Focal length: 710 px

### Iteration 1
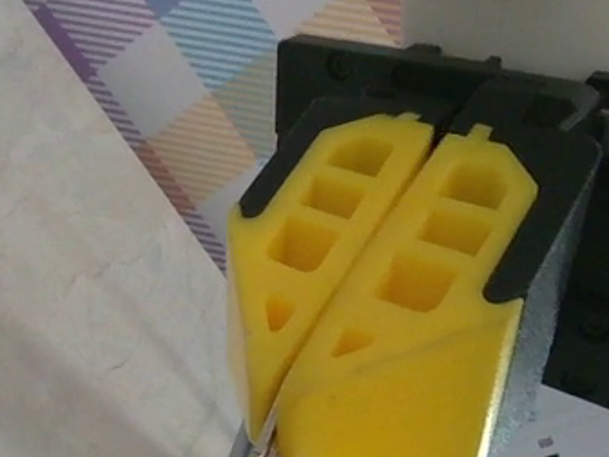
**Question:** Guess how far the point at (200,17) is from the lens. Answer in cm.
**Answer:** Along the camera's viewing axis, the point at (200,17) is 70.2 cm out.


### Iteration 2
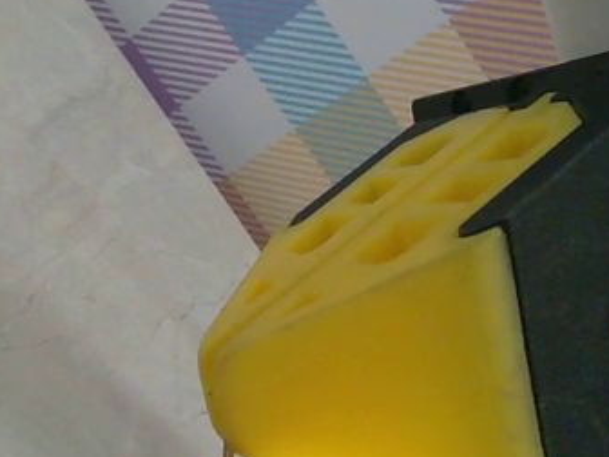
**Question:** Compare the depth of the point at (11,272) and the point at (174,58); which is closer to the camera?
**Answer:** Of the point at (11,272) and the point at (174,58), the camera is closer to the point at (11,272).

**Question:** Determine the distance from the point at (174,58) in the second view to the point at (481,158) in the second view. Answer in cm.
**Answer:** Taking depth into account, the point at (174,58) in the second view and the point at (481,158) in the second view are 66.5 cm apart.

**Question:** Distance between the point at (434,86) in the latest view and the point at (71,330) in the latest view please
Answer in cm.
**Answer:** The distance of the point at (434,86) in the latest view from the point at (71,330) in the latest view is about 42.6 cm.


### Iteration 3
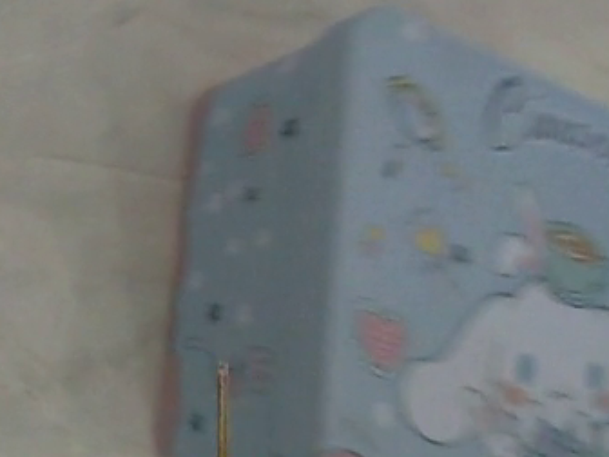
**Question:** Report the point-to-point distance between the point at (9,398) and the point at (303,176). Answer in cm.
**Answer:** The actual distance between the point at (9,398) and the point at (303,176) is close to 9.7 cm.


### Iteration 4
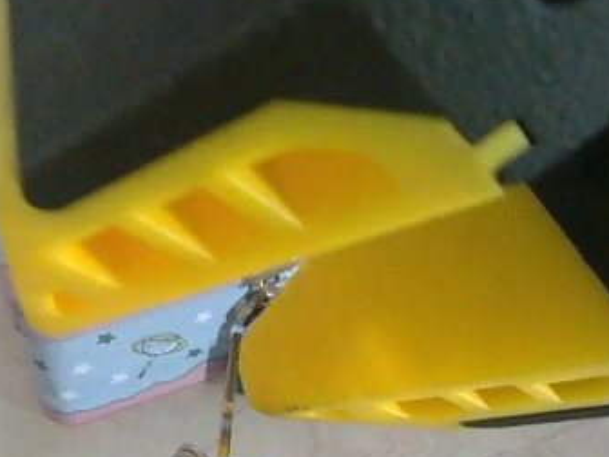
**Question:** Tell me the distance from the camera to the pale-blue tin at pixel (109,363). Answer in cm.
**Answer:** From the viewpoint of this photo, the pale-blue tin at pixel (109,363) is 24.2 cm away.

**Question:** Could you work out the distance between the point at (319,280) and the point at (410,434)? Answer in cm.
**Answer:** The distance separating the point at (319,280) and the point at (410,434) is roughly 17.9 cm.

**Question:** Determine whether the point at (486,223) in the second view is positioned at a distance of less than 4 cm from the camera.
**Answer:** No.

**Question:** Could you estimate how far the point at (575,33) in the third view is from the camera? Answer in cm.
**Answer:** The point at (575,33) in the third view appears at a camera distance of 37.1 cm.


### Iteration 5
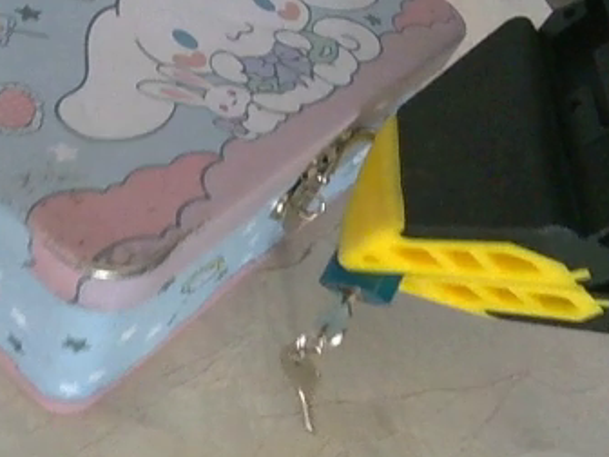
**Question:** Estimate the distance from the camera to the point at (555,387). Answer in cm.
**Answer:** Looking through the camera, the point at (555,387) is about 26.4 cm away.

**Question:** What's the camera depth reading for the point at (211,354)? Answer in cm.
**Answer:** Measured from the camera, the point at (211,354) is 21.8 cm away.

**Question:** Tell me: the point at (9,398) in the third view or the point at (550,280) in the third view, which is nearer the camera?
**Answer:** Of the point at (9,398) in the third view and the point at (550,280) in the third view, the one in front from the camera's view is the point at (9,398) in the third view.

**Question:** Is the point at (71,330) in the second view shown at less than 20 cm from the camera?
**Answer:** No.

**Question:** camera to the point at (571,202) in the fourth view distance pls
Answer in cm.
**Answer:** The scene depth at the point at (571,202) in the fourth view is 10.4 cm.

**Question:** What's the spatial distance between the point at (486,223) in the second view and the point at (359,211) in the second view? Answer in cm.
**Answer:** Taking depth into account, the point at (486,223) in the second view and the point at (359,211) in the second view are 3.0 cm apart.

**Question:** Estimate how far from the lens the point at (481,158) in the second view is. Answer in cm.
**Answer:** The range from the camera to the point at (481,158) in the second view is 10.5 cm.

